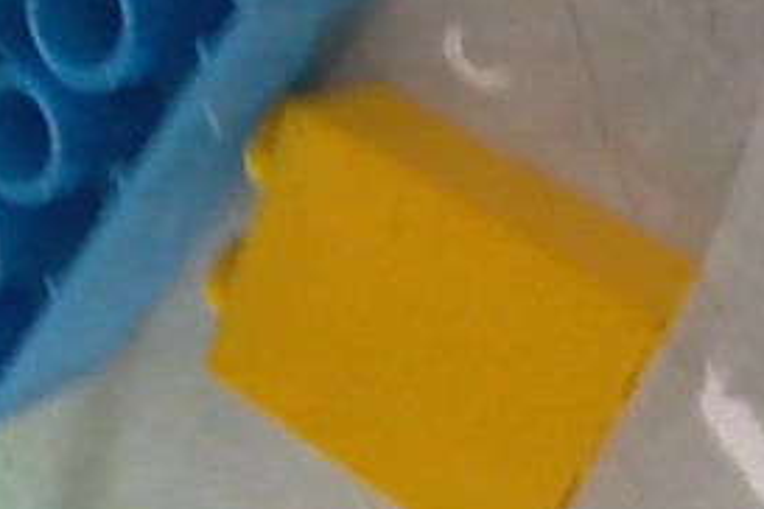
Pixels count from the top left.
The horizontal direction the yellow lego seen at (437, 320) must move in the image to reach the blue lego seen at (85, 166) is left.
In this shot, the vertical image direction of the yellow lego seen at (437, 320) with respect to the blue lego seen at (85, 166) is down.
